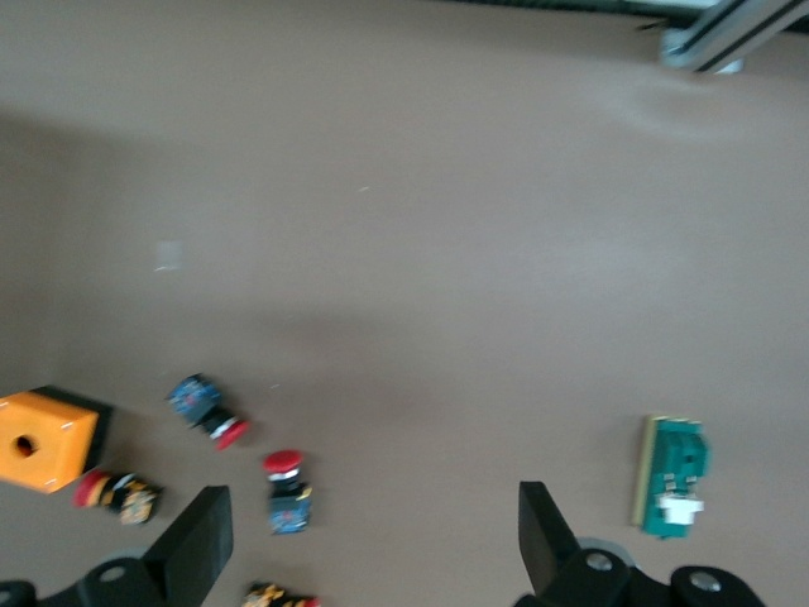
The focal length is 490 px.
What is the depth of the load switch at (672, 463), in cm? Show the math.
Physical size ≈ 12.1 cm
Edges: (663, 537), (679, 418)
Size in the image = √((679 − 663)² + (537 − 418)²) = 120 px
Distance from the camera = focal length × physical size ÷ size in the image = 490 × 12.1 ÷ 120 = 49.4 cm
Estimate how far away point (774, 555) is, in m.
0.52
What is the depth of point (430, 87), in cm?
48.9
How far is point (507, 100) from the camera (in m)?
0.49
